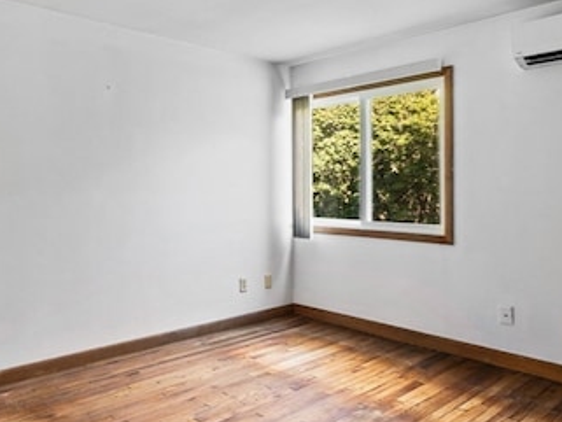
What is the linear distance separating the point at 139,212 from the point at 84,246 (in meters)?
0.47

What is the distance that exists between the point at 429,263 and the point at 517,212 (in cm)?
73

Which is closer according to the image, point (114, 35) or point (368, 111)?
point (114, 35)

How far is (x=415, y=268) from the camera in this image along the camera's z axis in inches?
160

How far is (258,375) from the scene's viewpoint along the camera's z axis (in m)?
3.35

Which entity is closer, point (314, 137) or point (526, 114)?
point (526, 114)

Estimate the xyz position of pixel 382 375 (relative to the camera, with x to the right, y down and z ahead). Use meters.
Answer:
(0.63, 1.04, 3.42)

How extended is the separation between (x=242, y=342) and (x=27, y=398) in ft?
5.27

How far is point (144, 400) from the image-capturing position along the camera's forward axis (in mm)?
2933

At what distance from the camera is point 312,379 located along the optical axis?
3.33 metres

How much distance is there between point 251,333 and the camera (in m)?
4.28

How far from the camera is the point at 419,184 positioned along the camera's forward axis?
13.5 ft

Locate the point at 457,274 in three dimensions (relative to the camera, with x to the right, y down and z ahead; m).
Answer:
(1.24, 0.44, 3.84)

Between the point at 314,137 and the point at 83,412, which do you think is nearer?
the point at 83,412

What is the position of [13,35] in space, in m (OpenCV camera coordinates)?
(-1.65, -1.08, 3.05)

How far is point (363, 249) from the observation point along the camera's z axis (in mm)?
4403

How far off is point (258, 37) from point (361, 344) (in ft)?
8.11

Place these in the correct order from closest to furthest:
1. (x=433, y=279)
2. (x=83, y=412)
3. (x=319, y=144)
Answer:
1. (x=83, y=412)
2. (x=433, y=279)
3. (x=319, y=144)

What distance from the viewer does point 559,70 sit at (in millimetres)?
3308

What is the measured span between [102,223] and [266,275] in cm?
170

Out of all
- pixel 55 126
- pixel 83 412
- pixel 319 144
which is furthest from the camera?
pixel 319 144

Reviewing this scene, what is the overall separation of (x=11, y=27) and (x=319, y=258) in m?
3.04

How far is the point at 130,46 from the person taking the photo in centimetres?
363
